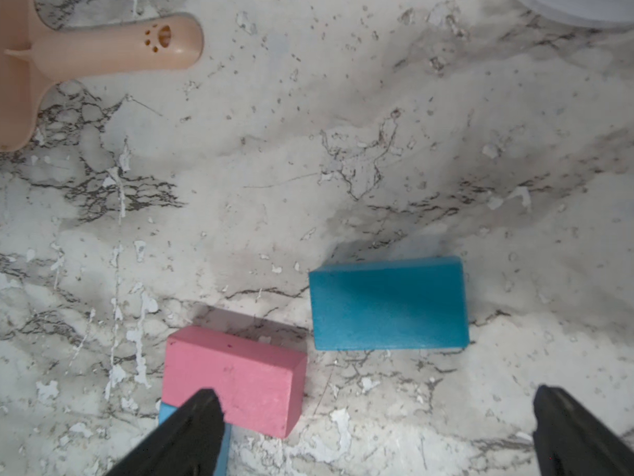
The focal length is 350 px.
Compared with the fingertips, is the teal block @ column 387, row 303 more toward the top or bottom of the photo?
top
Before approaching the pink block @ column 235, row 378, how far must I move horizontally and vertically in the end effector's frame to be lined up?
left: 5.7 cm / down: 3.5 cm
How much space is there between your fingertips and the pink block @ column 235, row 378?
7.7 cm
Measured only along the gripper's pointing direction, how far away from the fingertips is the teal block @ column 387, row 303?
4.1 cm
